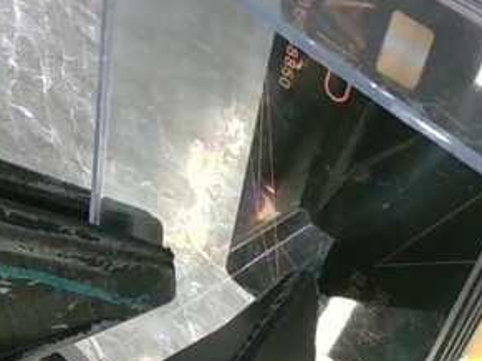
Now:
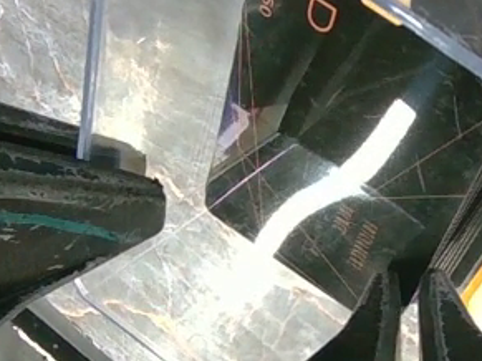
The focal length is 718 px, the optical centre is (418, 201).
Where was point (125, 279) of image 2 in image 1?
[154, 336]
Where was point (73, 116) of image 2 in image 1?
[110, 179]
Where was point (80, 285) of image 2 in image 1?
[116, 342]
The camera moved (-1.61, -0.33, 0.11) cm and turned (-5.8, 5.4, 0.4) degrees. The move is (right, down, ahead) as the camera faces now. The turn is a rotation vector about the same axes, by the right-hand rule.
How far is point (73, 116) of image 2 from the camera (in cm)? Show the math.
Match in image 1: (110, 179)
Lens distortion: small
Corrected for the turn = (110, 179) rotated by (5.8, -5.4, -0.4) degrees = (23, 105)
Shift in x = 23 - 73 = -50 px
Pixels from centre = 23 - 418 = -395 px
Depth = (focal length · move right - pixels from centre · move ahead) / shift = (718 · (-1.61) - (-395) · 0.11) / (-50) = (-1155.98 - (-43.45)) / (-50) = -1112.53 / (-50) = 22.3 cm
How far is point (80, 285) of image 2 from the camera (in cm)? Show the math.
Match in image 1: (116, 342)
Lens distortion: small
Corrected for the turn = (116, 342) rotated by (5.8, -5.4, -0.4) degrees = (39, 275)
Shift in x = 39 - 80 = -41 px
Pixels from centre = 39 - 418 = -379 px
Depth = (focal length · move right - pixels from centre · move ahead) / shift = (718 · (-1.61) - (-379) · 0.11) / (-41) = (-1155.98 - (-41.69)) / (-41) = -1114.29 / (-41) = 27.2 cm
